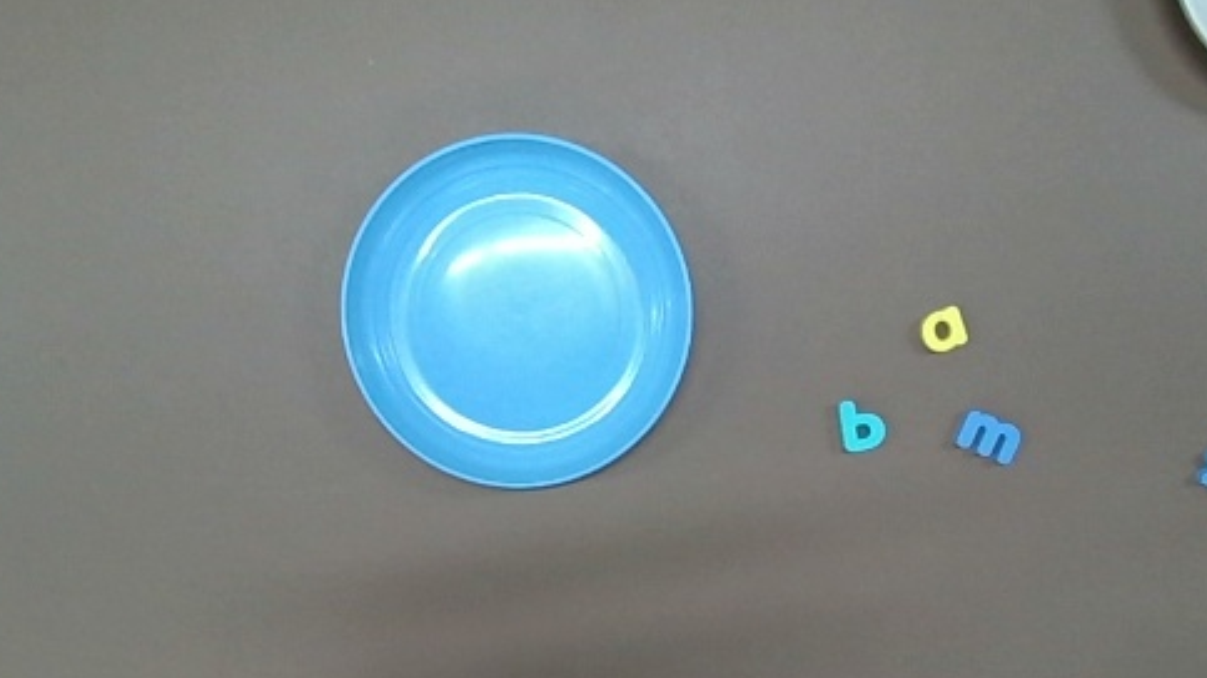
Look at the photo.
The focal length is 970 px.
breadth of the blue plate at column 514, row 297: 0.197 m
